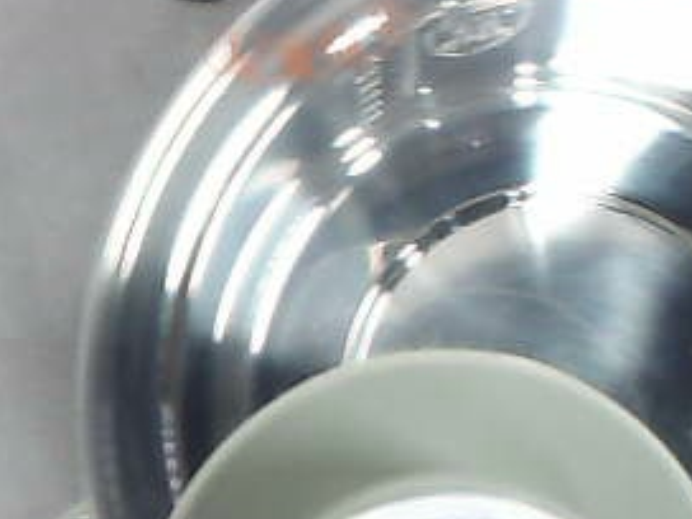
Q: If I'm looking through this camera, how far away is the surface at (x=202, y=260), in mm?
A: About 266 mm
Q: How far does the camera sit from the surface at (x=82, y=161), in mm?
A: About 421 mm
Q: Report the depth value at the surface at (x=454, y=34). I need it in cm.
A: About 26 cm
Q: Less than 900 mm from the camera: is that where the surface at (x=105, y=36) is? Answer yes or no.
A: Yes
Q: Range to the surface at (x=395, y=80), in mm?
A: About 266 mm
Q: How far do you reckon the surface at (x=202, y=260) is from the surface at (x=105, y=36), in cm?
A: About 19 cm
